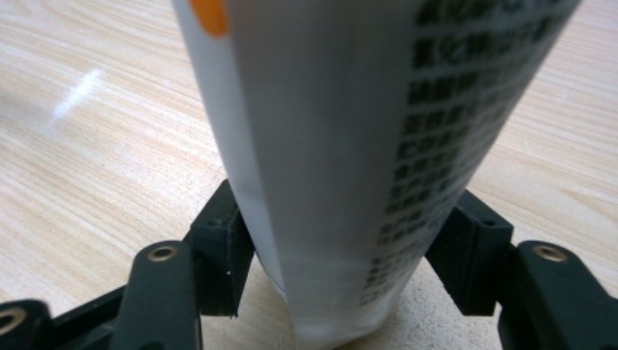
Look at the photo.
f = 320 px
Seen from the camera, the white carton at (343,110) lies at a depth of 3.4 cm.
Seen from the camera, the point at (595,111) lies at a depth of 19.0 cm.
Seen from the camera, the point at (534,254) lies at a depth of 6.3 cm.
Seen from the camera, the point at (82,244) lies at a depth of 12.0 cm.
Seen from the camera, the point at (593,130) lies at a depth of 17.8 cm.
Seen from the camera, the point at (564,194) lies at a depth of 14.7 cm.
